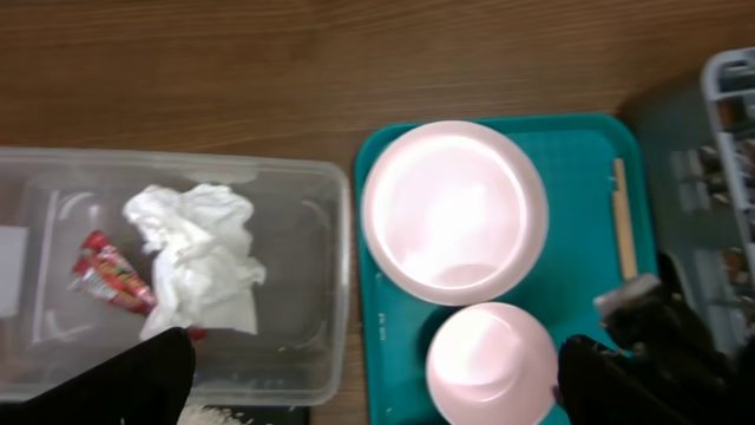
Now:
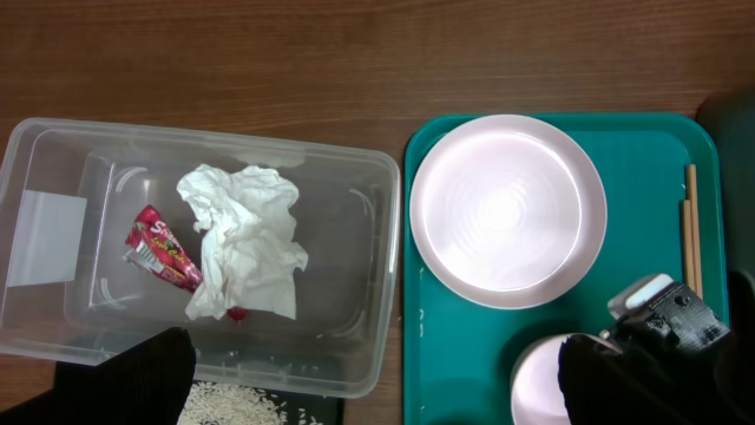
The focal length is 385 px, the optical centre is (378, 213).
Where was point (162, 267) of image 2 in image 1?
[113, 293]
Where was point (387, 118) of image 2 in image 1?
[336, 130]
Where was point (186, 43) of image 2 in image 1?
[129, 65]
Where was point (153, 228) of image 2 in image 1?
[102, 253]
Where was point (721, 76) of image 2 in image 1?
[635, 77]
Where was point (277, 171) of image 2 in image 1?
[229, 188]
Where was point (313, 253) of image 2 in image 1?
[271, 266]
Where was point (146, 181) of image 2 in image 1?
[92, 206]
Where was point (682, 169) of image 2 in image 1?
[609, 163]
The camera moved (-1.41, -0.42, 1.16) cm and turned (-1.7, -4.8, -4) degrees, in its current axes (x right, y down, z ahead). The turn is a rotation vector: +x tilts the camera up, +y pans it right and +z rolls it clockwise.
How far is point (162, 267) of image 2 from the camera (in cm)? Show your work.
Match in image 1: (113, 293)
Lens distortion: small
Without the rotation = (113, 293) rotated by (1.7, 4.8, 4) degrees = (155, 261)
Parallax in x = 155 - 162 = -7 px, too small to triangulate
Depth by eye ≈ 35.2 cm
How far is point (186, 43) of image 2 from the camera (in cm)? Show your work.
Match in image 1: (129, 65)
Lens distortion: small
Without the rotation = (129, 65) rotated by (1.7, 4.8, 4) degrees = (180, 44)
Parallax in x = 180 - 186 = -6 px, too small to triangulate
Depth by eye ≈ 42.0 cm
